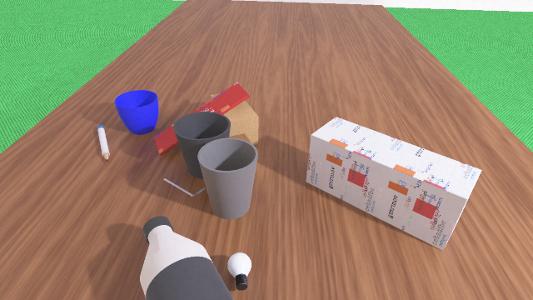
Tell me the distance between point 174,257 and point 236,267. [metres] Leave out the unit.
0.074
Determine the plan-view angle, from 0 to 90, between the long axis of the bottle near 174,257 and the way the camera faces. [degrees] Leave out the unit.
32
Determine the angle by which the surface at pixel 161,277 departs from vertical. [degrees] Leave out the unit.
60
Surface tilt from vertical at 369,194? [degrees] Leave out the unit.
0
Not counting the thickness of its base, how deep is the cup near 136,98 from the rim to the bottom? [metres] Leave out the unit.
0.052
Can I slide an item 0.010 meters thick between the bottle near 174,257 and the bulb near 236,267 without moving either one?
yes
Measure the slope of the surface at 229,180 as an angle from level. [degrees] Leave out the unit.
83
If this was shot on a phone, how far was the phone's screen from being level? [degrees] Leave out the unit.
56
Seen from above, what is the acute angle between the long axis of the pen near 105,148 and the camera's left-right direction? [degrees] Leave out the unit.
64
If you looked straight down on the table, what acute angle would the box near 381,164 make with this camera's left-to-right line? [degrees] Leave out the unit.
39
